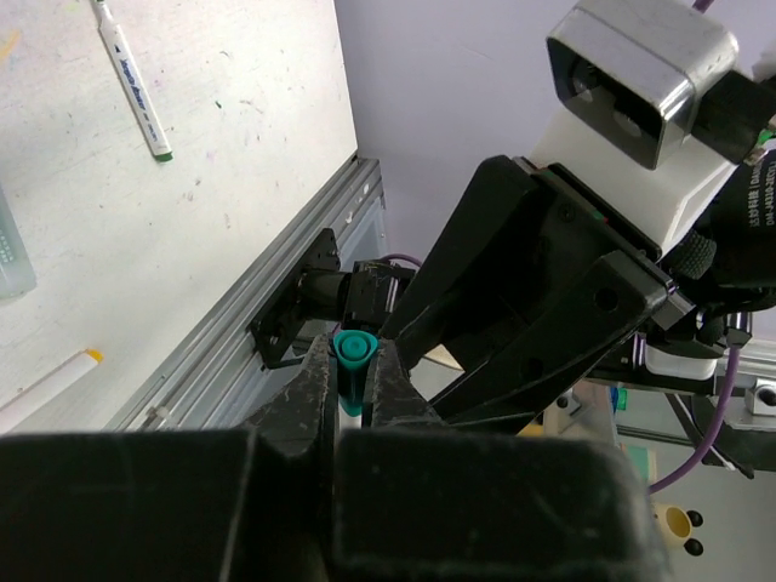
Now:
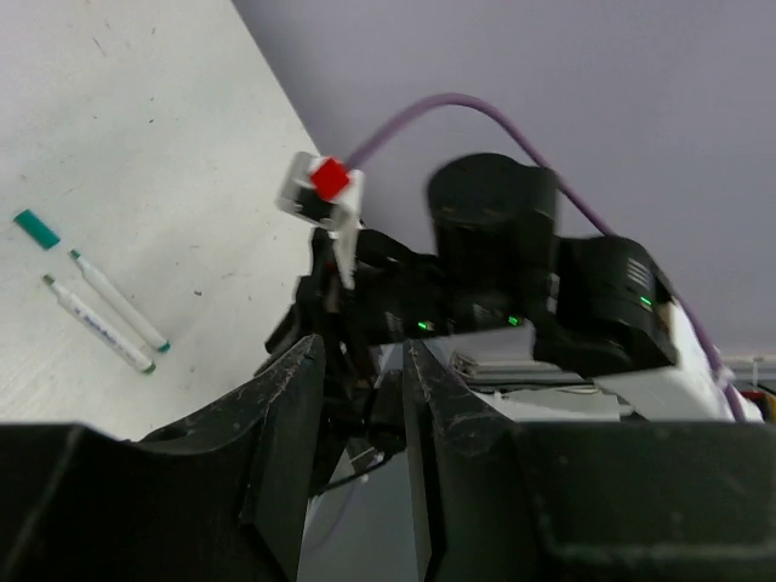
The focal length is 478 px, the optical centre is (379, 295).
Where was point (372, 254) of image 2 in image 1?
moved
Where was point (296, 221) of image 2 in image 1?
[307, 82]
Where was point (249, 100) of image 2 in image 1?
out of view
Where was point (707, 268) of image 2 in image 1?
hidden
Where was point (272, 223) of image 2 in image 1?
[289, 72]
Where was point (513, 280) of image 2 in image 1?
moved
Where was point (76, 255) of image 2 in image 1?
out of view
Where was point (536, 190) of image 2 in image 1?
moved
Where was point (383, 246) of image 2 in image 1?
moved
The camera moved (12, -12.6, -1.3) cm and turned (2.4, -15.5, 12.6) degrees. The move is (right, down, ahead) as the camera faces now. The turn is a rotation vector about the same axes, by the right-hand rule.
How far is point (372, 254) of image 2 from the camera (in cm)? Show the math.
Same point in image 1: it moved, so can't triangulate
Depth ≈ 31.5 cm
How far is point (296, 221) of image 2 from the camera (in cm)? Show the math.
Same point in image 1: (307, 82)
Lens distortion: small
With the camera's turn undone = (307, 82) rotated by (-2.4, 15.5, -12.6) degrees = (395, 115)
Disparity in y = 115 - 221 = -106 px
Pixels from centre = 115 - 295 = -180 px
Depth = (focal length × move down - pixels from centre × move ahead) / disparity = (478 × (-12.6) - (-180) × (-1.3)) / (-106) = (-6022.8 - 234) / (-106) = -6256.8 / (-106) = 59.0 cm
